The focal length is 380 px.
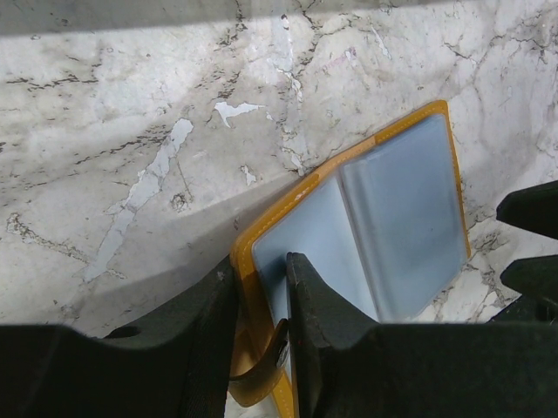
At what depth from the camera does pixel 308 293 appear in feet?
0.322

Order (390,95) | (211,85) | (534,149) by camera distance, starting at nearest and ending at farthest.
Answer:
1. (211,85)
2. (390,95)
3. (534,149)

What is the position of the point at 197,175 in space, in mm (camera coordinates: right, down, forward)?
(-30, -12, 139)

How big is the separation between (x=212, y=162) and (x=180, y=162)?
1.2 cm

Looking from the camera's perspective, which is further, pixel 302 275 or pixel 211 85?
pixel 211 85

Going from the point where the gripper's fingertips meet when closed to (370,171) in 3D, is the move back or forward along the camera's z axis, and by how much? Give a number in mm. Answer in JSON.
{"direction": "forward", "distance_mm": 29}

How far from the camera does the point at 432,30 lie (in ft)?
0.663

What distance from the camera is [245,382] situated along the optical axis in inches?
5.20

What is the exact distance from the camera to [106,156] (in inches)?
4.79

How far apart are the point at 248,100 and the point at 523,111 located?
0.740 ft

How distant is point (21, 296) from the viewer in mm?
113

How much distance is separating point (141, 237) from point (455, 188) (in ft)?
0.592

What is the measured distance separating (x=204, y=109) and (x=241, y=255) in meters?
0.055

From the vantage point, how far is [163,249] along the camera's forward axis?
13.6 centimetres

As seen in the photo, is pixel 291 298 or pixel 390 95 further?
pixel 390 95

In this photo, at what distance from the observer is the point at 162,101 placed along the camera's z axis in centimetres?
12.9

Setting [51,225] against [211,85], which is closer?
[51,225]

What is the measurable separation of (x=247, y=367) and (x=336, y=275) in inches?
2.26

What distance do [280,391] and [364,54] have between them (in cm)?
15.8

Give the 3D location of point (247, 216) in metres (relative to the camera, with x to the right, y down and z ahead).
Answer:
(-0.013, 0.003, 0.153)

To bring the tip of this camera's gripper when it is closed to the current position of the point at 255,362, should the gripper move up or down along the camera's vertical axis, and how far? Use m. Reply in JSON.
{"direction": "down", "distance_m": 0.038}

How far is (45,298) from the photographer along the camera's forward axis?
0.117 metres

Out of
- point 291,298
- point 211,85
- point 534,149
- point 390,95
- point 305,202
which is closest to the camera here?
point 291,298

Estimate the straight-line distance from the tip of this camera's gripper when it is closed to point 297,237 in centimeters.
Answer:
1.7

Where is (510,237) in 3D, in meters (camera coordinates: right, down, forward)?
(0.176, 0.022, 0.283)

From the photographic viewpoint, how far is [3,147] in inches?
4.19

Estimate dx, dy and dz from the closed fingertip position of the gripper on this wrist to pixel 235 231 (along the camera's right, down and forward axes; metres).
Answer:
(-0.011, -0.012, 0.002)
